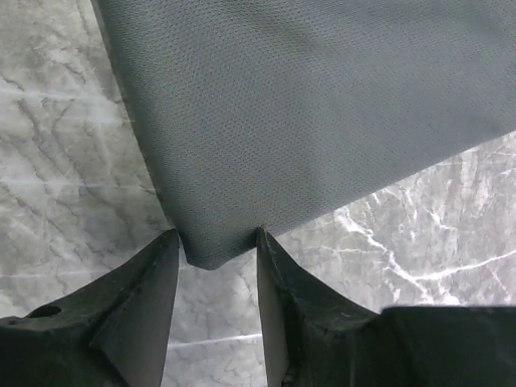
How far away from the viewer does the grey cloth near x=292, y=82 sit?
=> Depth: 13.8 cm.
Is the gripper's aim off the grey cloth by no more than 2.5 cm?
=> no
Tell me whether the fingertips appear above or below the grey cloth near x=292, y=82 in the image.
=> The fingertips appear below the grey cloth near x=292, y=82 in the image.
